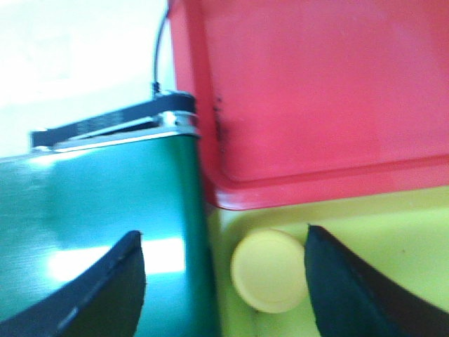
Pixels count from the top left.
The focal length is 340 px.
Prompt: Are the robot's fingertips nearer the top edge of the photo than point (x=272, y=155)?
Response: no

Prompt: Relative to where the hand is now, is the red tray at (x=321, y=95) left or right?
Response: right

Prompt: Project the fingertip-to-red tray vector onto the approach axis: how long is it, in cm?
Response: 16.8

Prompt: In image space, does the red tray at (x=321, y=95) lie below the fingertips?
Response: no

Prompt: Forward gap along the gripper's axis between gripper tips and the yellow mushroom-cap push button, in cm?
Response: 4.0

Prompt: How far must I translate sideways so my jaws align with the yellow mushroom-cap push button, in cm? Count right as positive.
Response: 1.8

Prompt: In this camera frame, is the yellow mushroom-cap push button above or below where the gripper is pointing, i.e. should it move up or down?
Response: down

